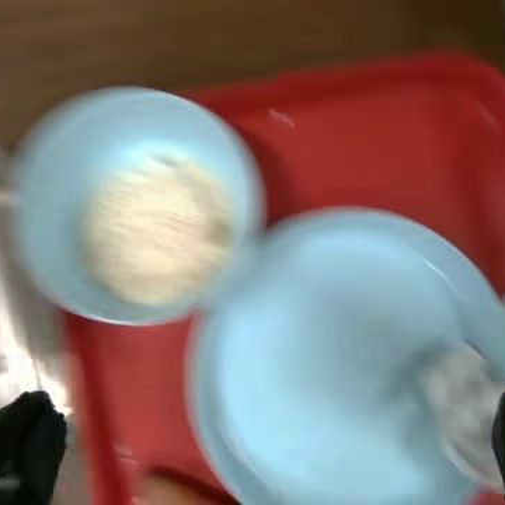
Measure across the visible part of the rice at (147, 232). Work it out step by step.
True size ~ 8.4 cm
Opposite edges: (84, 232), (230, 232)
Apparent size = 230 - 84 = 146 px
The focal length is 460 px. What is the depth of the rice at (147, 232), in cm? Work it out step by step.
Depth = focal length * true size / apparent size = 460 * 8.4 / 146 = 26.5 cm
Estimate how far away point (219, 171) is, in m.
0.257
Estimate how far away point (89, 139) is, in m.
0.243
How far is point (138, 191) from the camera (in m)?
0.264
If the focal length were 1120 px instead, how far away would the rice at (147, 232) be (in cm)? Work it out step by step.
Depth = focal length * true size / apparent size = 1120 * 8.4 / 146 = 64.4 cm
